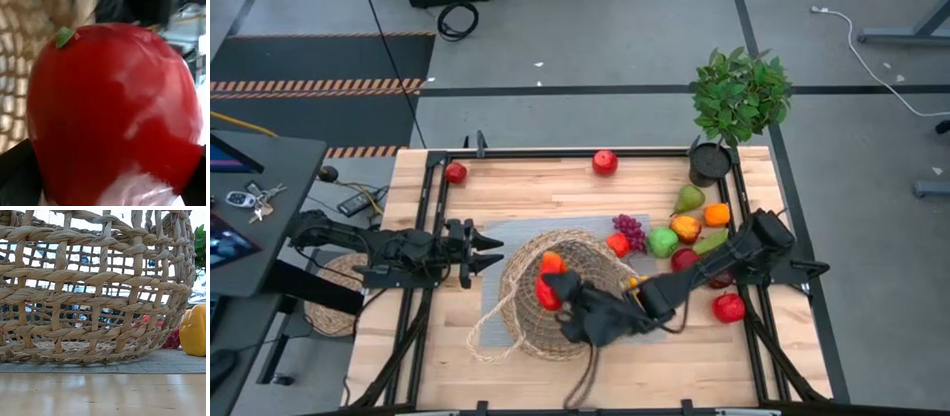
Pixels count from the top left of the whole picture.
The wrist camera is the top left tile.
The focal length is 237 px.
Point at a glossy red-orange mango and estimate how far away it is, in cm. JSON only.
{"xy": [116, 115], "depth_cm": 6.7}
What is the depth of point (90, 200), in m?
0.075
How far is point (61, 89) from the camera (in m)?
0.069
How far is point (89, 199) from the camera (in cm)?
7.5
